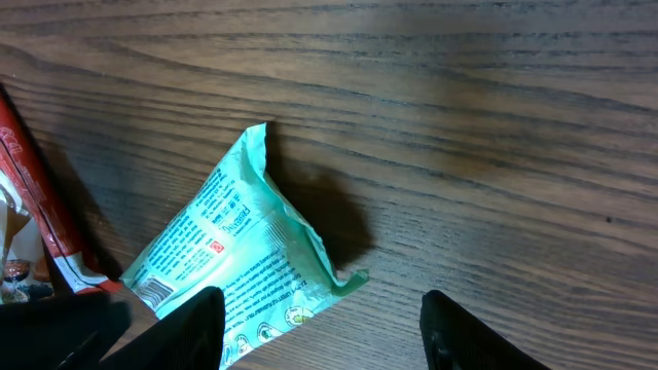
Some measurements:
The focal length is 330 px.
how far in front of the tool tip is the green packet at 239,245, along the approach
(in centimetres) Close to 4.2 centimetres.
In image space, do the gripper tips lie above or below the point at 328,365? In the shot, the gripper tips are above the point at 328,365.
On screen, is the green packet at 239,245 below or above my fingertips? In the 2D image, the green packet at 239,245 is above the fingertips.
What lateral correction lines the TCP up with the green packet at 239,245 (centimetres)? Close to 3.6 centimetres left.
